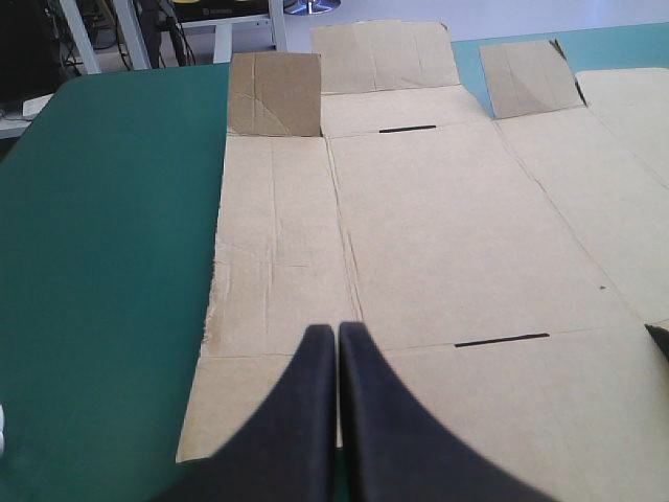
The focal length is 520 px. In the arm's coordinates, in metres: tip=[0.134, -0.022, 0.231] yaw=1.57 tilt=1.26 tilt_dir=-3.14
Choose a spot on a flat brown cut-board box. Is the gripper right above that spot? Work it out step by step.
Flat brown cut-board box: pixel (459, 240)
Where the gripper would land: below the picture
Gap right in the picture ≈ 0.092 m
Gap up in the picture ≈ 0.214 m
Picture right, in the arm's axes = (cos(yaw), sin(yaw)) = (cos(1.57), sin(1.57)) = (0.001, 1.000)
Picture up, in the arm's axes = (-sin(yaw), cos(yaw)) = (-1.000, 0.001)
Move = gap right × picture right + gap up × picture up = 0.092 × (0.001, 1.000) + 0.214 × (-1.000, 0.001) = (-0.214, 0.092) m
New position = tip + move = (0.134, -0.022) + (-0.214, 0.092) = (-0.080, 0.070) m
Length of the move = √((-0.214)² + 0.092²) = 0.233 m
Lined up (within 0.02 m)? 0.233 ≥ 0.02, so no
